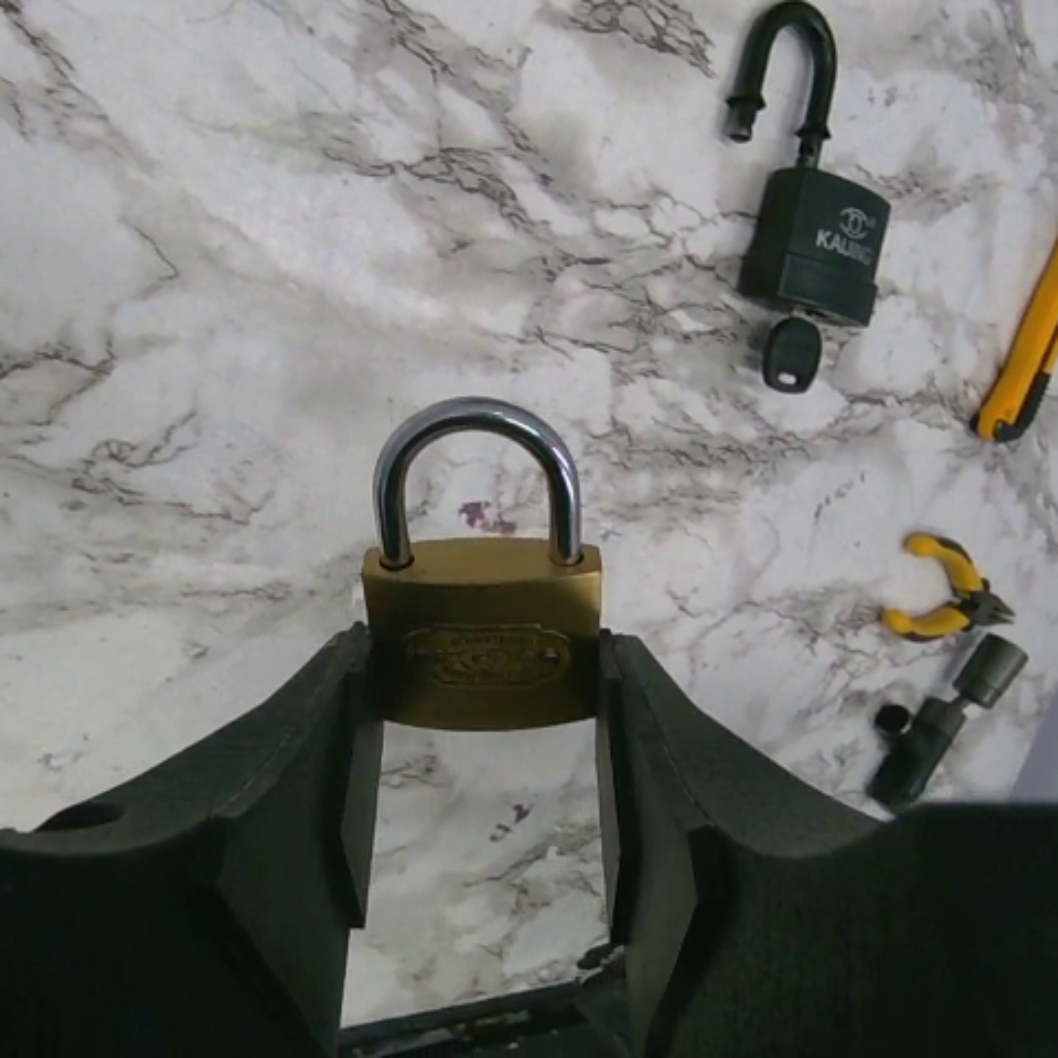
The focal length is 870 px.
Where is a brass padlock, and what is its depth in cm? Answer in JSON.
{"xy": [486, 627], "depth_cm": 13.6}
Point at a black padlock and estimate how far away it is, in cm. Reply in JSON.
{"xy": [814, 254], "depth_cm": 31.4}
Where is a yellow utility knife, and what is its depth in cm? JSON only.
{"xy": [1003, 417], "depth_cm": 45.6}
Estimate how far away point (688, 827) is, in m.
0.066
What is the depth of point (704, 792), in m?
0.078
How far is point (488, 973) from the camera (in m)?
0.374
